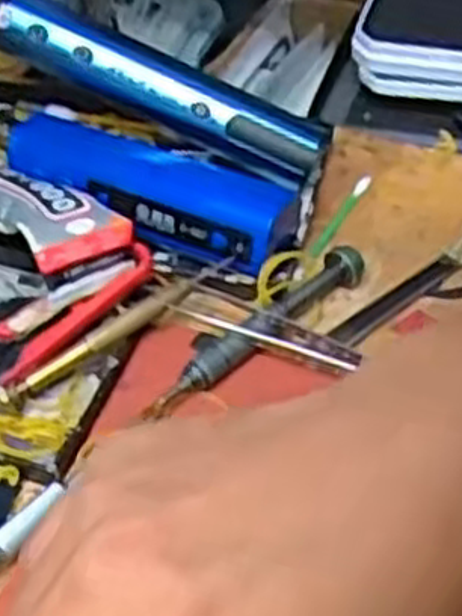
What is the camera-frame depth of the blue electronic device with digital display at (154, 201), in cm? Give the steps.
Edge pixels: (6, 144), (290, 240)
Actual size parallel to the image plane ≈ 12.9 cm
Apparent size = √((290 − 6)² + (240 − 144)²) = 300 px
Focal length ≈ 1070 px
Distance from the camera = focal length × actual size / apparent size = 1070 × 12.9 / 300 = 46.0 cm
